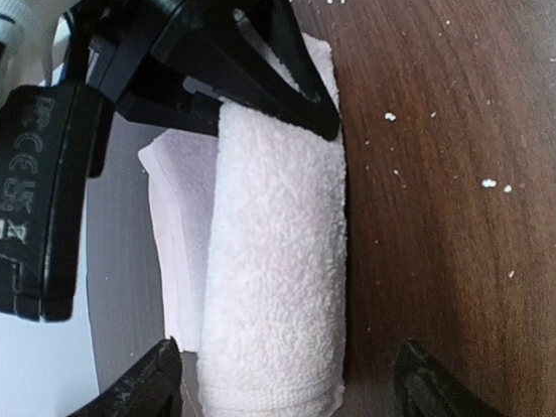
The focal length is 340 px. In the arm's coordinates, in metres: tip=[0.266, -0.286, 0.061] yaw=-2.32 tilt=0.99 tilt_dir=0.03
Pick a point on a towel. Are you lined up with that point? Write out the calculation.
Towel: pixel (265, 323)
Going straight down, the gripper lands at: (287, 361)
Gap right in the image ≈ -0.005 m
Gap up in the image ≈ 0.012 m
Image right, in the arm's axes = (cos(yaw), sin(yaw)) = (cos(-2.32), sin(-2.32)) = (-0.681, -0.732)
Image up, in the arm's axes = (-sin(yaw), cos(yaw)) = (0.732, -0.681)
Move = gap right × image right + gap up × image up = -0.005 × (-0.681, -0.732) + 0.012 × (0.732, -0.681) = (0.012, -0.005) m
New position = tip + move = (0.266, -0.286) + (0.012, -0.005) = (0.278, -0.291) m
Distance to move = √(0.012² + (-0.005)²) = 0.013 m
Lined up (within 0.02 m)? 0.013 < 0.02, so yes
